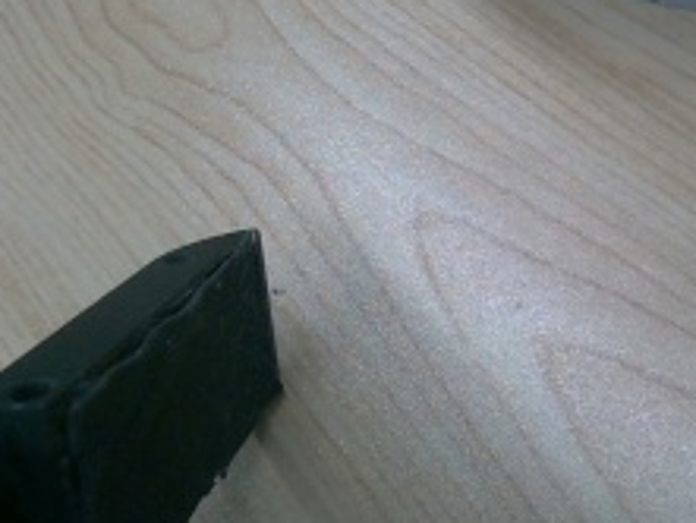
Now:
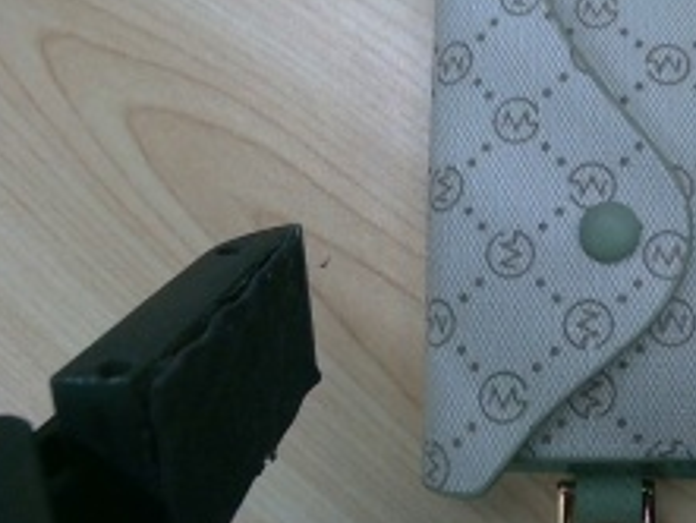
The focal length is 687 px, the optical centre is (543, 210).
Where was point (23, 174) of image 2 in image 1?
[368, 431]
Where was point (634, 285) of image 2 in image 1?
out of view
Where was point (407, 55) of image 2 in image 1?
out of view
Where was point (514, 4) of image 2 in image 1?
out of view
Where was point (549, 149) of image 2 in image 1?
out of view
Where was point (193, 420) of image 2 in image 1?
on the gripper
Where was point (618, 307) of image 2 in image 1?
out of view
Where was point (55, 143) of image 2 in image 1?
[424, 384]
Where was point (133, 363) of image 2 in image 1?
on the gripper
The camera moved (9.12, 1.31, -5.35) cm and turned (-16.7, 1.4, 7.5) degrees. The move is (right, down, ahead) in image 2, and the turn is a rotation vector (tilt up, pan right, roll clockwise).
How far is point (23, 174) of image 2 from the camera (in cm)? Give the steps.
Same point in image 1: (368, 431)
Lens distortion: small
Corrected for the turn = (368, 431) rotated by (16.7, -1.4, -7.5) degrees = (376, 245)
Parallax in x = 376 - 23 = 353 px
Pixels from centre = 376 - 543 = -167 px
Depth = (focal length × move right - pixels from centre × move ahead) / parallax = (687 × 9.12 - (-167) × (-5.35)) / 353 = (6265.44 - 893.45) / 353 = 5371.99 / 353 = 15.2 cm
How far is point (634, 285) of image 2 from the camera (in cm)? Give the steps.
Same point in image 1: out of view, so can't triangulate
Estimated depth ≈ 11.8 cm
